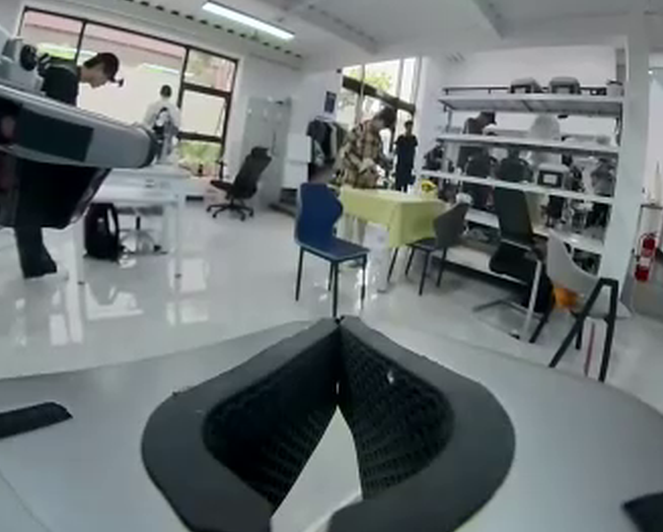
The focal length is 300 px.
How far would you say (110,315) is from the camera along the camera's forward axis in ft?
5.146

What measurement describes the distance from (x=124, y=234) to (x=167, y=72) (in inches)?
121.48

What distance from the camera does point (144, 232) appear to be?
259.9 cm

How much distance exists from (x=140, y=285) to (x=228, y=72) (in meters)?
4.134

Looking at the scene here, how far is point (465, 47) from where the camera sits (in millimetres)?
2792

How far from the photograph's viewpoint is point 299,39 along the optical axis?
383.7cm

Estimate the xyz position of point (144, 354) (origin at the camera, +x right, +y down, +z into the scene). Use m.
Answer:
(-0.870, 0.456, 1.382)

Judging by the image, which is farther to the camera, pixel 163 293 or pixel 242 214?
pixel 242 214

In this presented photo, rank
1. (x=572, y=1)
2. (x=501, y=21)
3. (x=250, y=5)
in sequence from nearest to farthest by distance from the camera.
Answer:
(x=572, y=1)
(x=501, y=21)
(x=250, y=5)

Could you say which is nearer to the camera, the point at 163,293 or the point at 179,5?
the point at 163,293

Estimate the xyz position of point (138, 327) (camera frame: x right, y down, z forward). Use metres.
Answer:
(-1.019, 0.376, 1.553)

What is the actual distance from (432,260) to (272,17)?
3.594m

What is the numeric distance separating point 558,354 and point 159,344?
79.12 inches

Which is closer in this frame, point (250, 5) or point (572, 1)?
point (572, 1)

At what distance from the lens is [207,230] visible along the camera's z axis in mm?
3380

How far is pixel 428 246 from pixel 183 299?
5.880 feet

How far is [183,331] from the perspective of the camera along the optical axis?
1620 mm

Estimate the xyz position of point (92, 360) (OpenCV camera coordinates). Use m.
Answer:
(-1.064, 0.487, 1.237)

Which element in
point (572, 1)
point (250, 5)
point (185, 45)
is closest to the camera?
point (572, 1)

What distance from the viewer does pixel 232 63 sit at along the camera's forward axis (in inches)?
169.86

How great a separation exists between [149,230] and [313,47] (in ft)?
12.374

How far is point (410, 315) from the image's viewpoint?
216.0 centimetres

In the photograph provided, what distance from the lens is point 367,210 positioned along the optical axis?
2382mm
